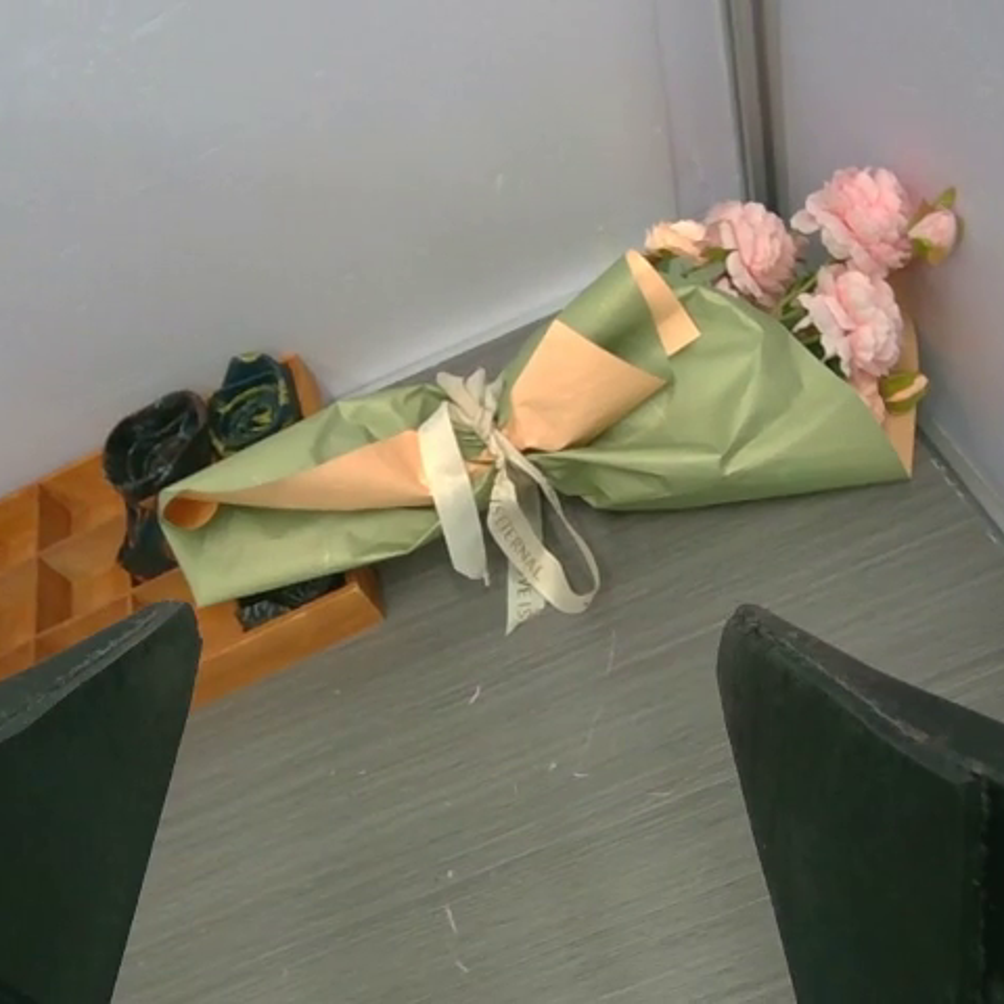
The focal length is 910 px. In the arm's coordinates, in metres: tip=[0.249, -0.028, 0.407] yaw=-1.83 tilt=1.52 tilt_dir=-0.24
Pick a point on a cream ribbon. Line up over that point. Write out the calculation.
Cream ribbon: pixel (469, 408)
Spot straight below the gripper: (720, 996)
Gap right in the image ≈ -0.093 m
Gap up in the image ≈ 0.327 m
Image right, in the arm's axes = (cos(yaw), sin(yaw)) = (cos(-1.83), sin(-1.83)) = (-0.256, -0.967)
Image up, in the arm's axes = (-sin(yaw), cos(yaw)) = (0.967, -0.256)
Move = gap right * image right + gap up * image up = -0.093 * (-0.256, -0.967) + 0.327 * (0.967, -0.256) = (0.340, 0.006) m
Goal = tip + move = (0.249, -0.028) + (0.340, 0.006) = (0.589, -0.022) m
Distance to move = sqrt(0.340^2 + 0.006^2) = 0.340 m
Lined up already (within 0.02 m)? 0.340 >= 0.02, so no
